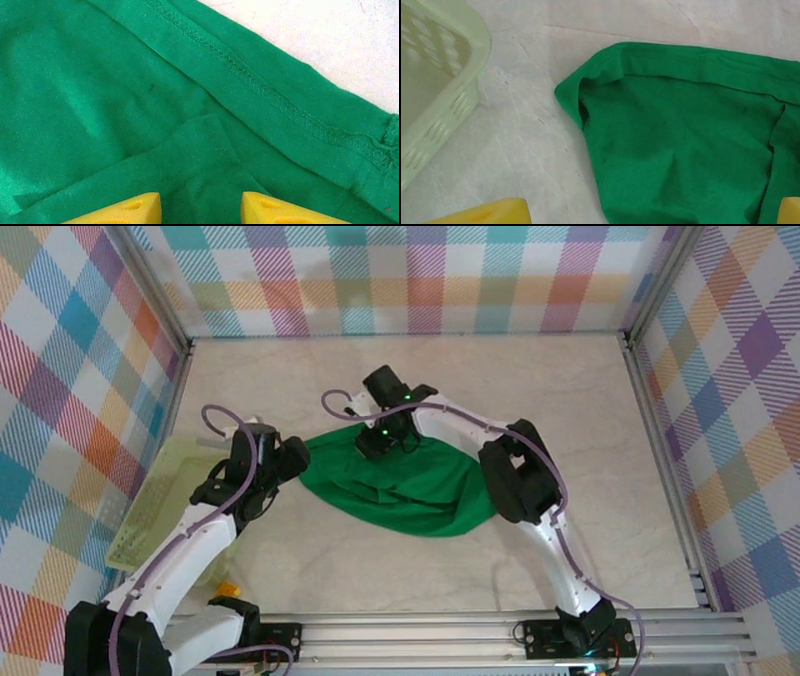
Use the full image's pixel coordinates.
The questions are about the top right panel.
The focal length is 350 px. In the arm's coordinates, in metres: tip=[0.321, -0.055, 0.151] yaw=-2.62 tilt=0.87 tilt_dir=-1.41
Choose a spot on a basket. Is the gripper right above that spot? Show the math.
Basket: pixel (414, 82)
Where the gripper would land: (565, 213)
Error right in the picture ≈ -0.089 m
Error up in the picture ≈ 0.067 m
Picture right, in the arm's axes = (cos(yaw), sin(yaw)) = (cos(-2.62), sin(-2.62)) = (-0.867, -0.498)
Picture up, in the arm's axes = (-sin(yaw), cos(yaw)) = (0.498, -0.867)
Move = error right · picture right + error up · picture up = -0.089 · (-0.867, -0.498) + 0.067 · (0.498, -0.867) = (0.111, -0.014) m
Goal = tip + move = (0.321, -0.055) + (0.111, -0.014) = (0.432, -0.069) m
Distance to move = √(0.111² + (-0.014)²) = 0.112 m
Lined up (within 0.02 m)? 0.112 ≥ 0.02, so no
